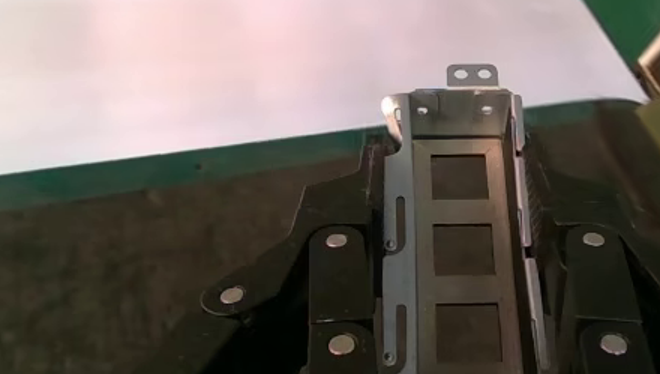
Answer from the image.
(1) Which of the spot at <567, 188> and the spot at <651, 188> is at the greater distance from the camera?
Solution: The spot at <651, 188> is farther.
(2) Estimate the camera's range to the spot at <483, 191>. Roughly is fine.
Solution: I'd say 15 centimeters.
(3) what depth is the spot at <206, 159> at
Roughly is fine.
Solution: It's roughly 24 centimeters from the lens.
(4) I'm checking: the spot at <318, 337> further than 7 centimeters from the camera?
Solution: Yes.
(5) Is distance camera to the spot at <243, 44> smaller than 31 centimeters?
Solution: No.
(6) is the spot at <414, 183> further away than 30 centimeters from cam
Solution: No.
